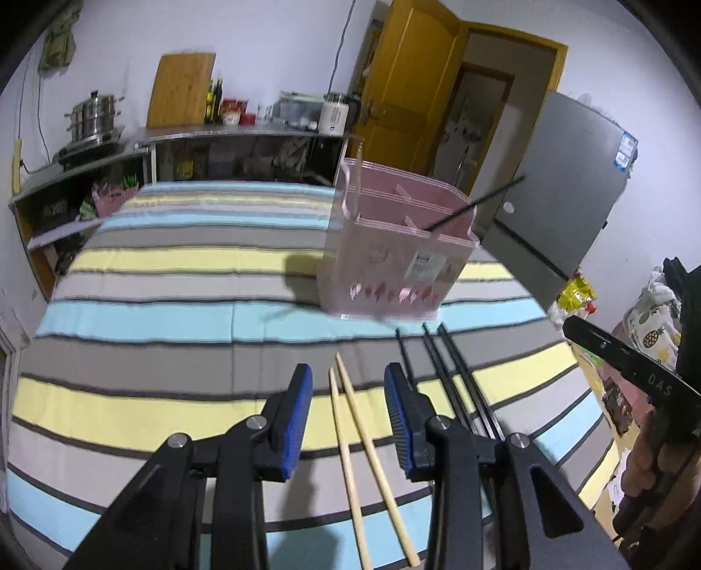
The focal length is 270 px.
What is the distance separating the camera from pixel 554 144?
0.76 metres

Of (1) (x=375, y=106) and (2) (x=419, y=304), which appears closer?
(2) (x=419, y=304)

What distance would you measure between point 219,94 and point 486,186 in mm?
2782

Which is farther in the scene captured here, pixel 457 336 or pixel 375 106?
pixel 375 106

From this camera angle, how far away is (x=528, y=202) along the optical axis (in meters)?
0.97

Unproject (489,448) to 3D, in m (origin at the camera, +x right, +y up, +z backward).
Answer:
(0.042, -0.044, -0.063)

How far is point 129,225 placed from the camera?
0.30 m

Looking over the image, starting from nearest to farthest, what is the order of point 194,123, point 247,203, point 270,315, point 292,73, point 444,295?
1. point 270,315
2. point 444,295
3. point 247,203
4. point 194,123
5. point 292,73

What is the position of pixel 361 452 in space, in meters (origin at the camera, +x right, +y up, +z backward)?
(0.011, -0.115, -0.183)

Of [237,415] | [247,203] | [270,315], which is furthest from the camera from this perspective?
[247,203]

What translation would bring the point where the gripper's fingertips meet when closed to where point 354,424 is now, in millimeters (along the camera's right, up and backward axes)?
(6, -63, -70)

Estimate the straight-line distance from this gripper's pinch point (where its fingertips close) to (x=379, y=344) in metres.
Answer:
0.14

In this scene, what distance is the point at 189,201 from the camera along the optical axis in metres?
0.40

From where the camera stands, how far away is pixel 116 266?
0.24 m

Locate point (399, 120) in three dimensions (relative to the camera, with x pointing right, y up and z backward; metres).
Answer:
(0.352, 1.213, -1.495)

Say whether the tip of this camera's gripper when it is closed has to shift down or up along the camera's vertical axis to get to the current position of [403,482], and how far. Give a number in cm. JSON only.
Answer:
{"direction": "down", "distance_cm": 10.3}

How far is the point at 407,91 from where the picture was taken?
1344mm

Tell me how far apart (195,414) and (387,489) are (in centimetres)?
15.4

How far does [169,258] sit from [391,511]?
1.144 feet

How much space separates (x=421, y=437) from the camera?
0.07m

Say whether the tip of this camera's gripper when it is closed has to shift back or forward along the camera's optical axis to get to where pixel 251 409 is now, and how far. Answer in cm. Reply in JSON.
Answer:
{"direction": "forward", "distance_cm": 5.6}

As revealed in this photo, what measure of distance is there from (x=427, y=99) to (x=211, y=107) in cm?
143.0

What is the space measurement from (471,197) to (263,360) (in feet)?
10.79

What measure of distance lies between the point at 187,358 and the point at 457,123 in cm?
417.3

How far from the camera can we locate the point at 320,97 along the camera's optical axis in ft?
3.93

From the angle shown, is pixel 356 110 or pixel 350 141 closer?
pixel 356 110

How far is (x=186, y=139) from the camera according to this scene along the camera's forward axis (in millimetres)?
1030
